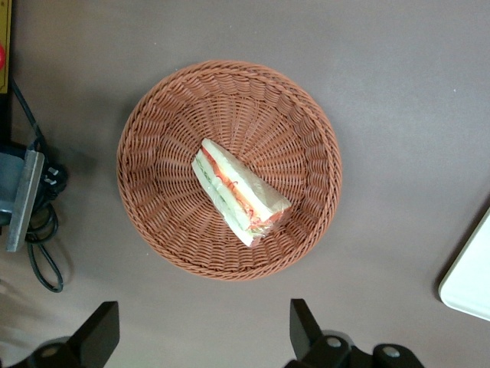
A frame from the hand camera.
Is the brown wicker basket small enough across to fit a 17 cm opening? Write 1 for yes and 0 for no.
0
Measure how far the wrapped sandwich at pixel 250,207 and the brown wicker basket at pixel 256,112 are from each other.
14.3 cm
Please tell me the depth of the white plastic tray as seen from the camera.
46.4 cm
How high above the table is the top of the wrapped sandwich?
12.9 cm
